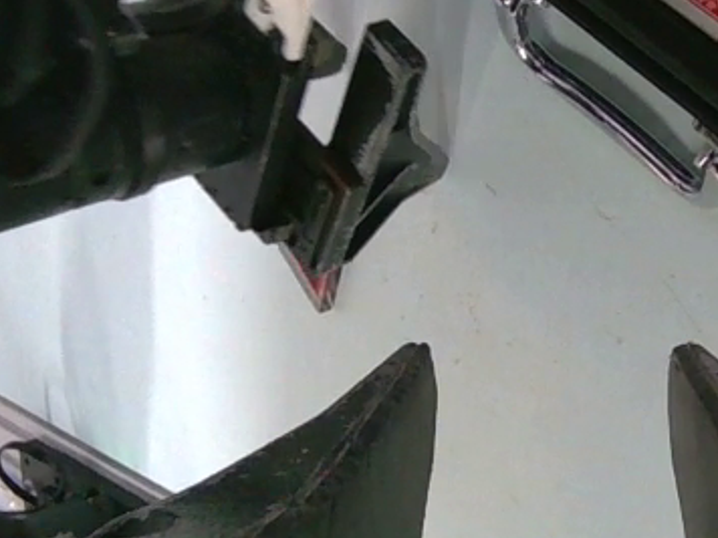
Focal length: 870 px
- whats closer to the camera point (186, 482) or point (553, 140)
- Point (553, 140) is nearer the lens.
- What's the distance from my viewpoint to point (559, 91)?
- Roughly 33.0 centimetres.
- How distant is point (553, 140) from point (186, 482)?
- About 35.3 centimetres, straight-line.
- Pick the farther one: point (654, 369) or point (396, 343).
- Point (396, 343) is the more distant one.
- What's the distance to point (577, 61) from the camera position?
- Around 32.9 centimetres.
